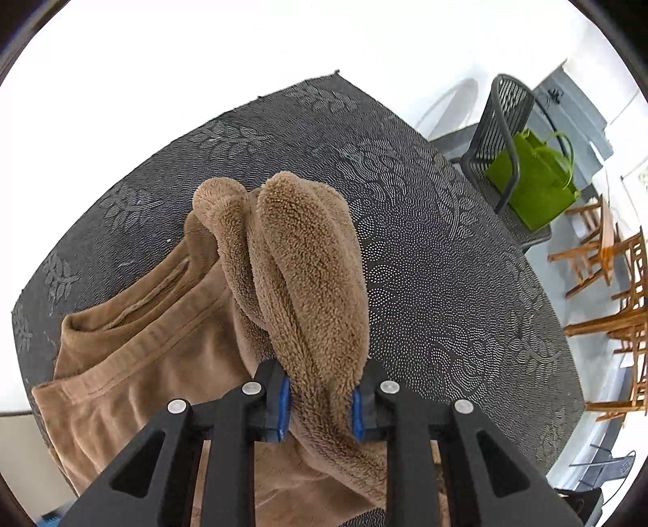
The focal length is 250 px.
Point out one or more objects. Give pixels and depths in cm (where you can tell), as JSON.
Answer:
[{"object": "chair", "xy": [502, 134]}, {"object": "table", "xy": [446, 284], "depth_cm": 24.7}, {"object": "green bag", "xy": [535, 183]}, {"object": "brown fleece garment", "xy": [308, 284], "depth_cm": 9.4}]

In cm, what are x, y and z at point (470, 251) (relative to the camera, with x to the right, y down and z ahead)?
(18.9, -2.5, 26.1)

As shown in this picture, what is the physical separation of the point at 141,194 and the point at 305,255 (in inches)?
12.67

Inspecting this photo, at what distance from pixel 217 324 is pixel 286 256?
5.31 inches

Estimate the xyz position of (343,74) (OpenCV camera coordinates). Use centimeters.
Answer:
(5.1, -38.0, 36.0)

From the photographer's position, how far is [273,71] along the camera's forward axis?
28.8 cm

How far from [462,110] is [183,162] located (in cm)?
96.1

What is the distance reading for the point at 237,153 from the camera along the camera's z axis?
29.2 cm

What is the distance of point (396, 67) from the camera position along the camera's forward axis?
0.389 meters

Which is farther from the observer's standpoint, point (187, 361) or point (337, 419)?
point (187, 361)

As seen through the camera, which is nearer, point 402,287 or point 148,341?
point 148,341

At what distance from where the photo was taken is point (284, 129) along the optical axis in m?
0.306

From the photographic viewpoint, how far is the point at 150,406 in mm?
166

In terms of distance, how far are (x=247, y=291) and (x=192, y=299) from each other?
115 mm

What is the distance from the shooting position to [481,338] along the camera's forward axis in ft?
0.760

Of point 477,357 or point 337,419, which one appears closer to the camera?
point 337,419

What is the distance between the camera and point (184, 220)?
262mm

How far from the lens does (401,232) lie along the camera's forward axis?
0.263 meters
